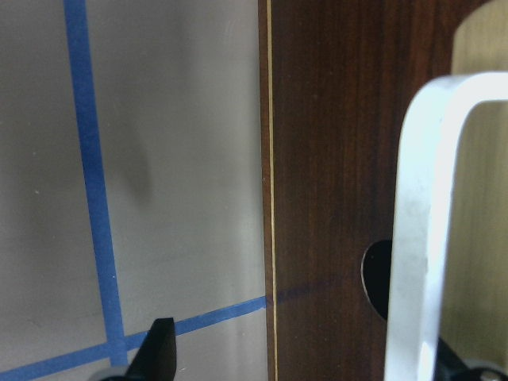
end effector lateral offset to the pale bow-shaped handle at (417,239) ... 3 centimetres to the right
the drawer at (341,159) alignment move from the gripper axis ... 3 centimetres to the right / 7 centimetres up
forward fingertip travel left to the drawer at (341,159) ... 2 centimetres
